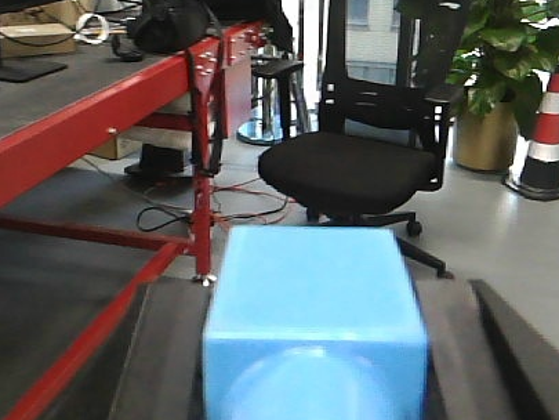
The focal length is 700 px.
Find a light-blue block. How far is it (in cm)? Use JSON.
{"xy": [315, 308], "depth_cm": 9.0}
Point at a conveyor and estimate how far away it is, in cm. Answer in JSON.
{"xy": [33, 148], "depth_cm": 129.9}
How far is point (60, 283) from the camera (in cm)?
212.2
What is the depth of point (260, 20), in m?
2.315
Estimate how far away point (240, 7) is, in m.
2.256
